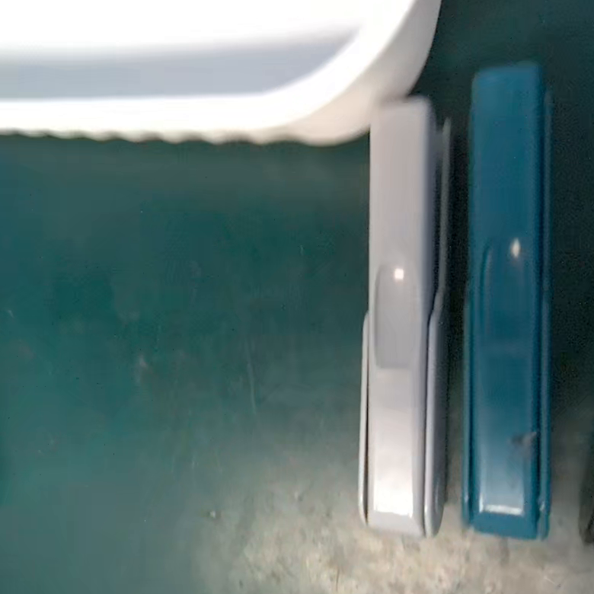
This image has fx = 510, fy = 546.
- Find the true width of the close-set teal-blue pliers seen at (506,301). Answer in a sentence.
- It's about 2.4 cm across.
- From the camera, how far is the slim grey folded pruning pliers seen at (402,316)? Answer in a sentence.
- That's 17.9 cm.
